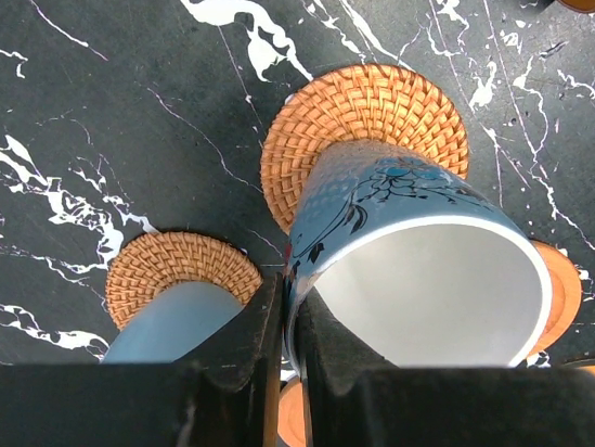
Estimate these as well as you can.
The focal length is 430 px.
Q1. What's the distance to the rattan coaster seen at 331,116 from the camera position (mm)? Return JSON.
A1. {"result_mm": 208}

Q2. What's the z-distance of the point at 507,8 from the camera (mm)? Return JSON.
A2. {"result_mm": 194}

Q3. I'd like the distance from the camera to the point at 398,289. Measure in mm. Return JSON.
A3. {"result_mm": 186}

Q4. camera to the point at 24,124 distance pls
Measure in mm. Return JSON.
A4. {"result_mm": 217}

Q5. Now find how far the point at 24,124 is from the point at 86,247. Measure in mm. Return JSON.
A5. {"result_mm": 74}

